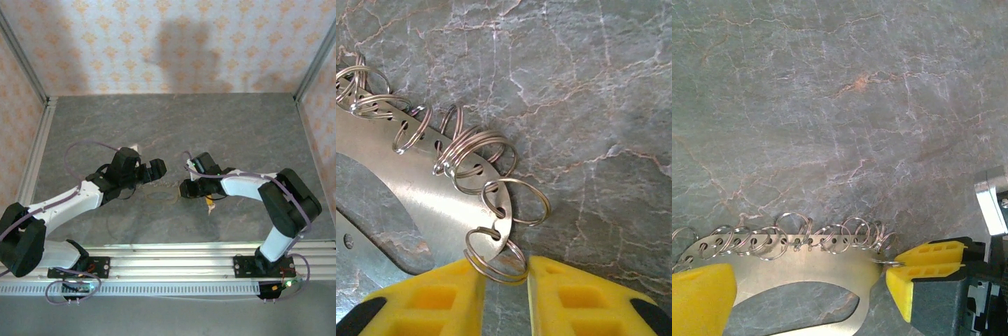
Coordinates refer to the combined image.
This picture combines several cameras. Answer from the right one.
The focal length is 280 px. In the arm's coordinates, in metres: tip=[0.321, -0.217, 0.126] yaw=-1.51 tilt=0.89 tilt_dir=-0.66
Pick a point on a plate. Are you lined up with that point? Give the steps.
Plate: at (797, 269)
Going straight down, the gripper lands at: (762, 246)
Offset right in the picture: about 0.026 m
Offset up in the picture: about -0.017 m
Picture right, in the arm's axes = (cos(yaw), sin(yaw)) = (cos(-1.51), sin(-1.51)) = (0.061, -0.998)
Picture up, in the arm's axes = (-sin(yaw), cos(yaw)) = (0.998, 0.061)
Move = offset right * picture right + offset up * picture up = 0.026 * (0.061, -0.998) + (-0.017) * (0.998, 0.061) = (-0.015, -0.027) m
Target = tip + move = (0.321, -0.217) + (-0.015, -0.027) = (0.306, -0.244) m
Length of the move = sqrt((-0.015)^2 + (-0.027)^2) = 0.031 m
Lined up (within 0.02 m)? 0.031 >= 0.02, so no
